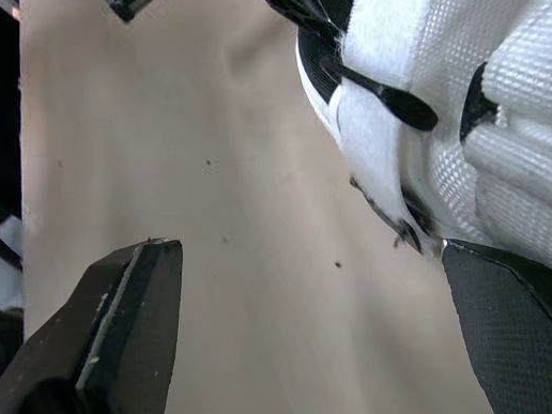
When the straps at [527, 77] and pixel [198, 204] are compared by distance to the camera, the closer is the straps at [527, 77].
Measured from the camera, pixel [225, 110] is one hundred eighty-four millimetres away.
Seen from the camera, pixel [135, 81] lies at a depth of two hundred sixteen millimetres.
